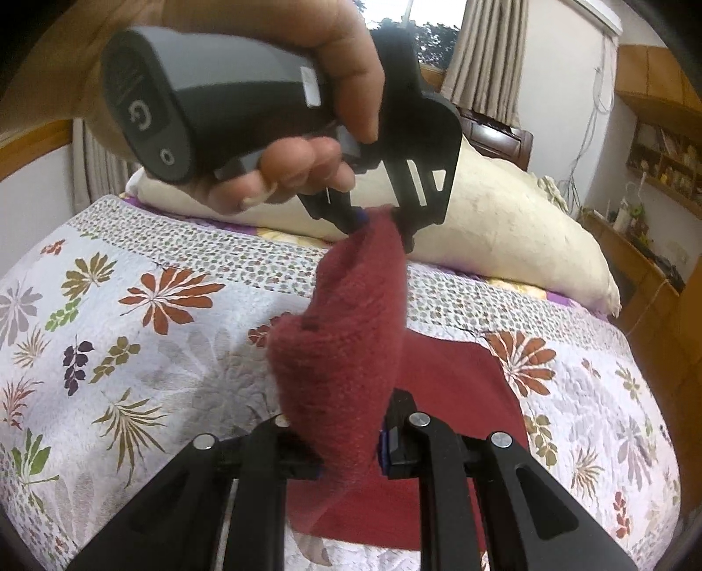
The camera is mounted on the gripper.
sensor-to-point at column 248, row 384 distance ... 30 centimeters
d_depth(the point at column 375, row 191, the point at column 141, row 279) ... 14 centimeters
far object the point at column 324, row 445 vs the point at column 573, row 213 ... The point at column 573, row 213
which farther the point at column 212, row 395 or the point at column 228, row 236 ... The point at column 228, row 236
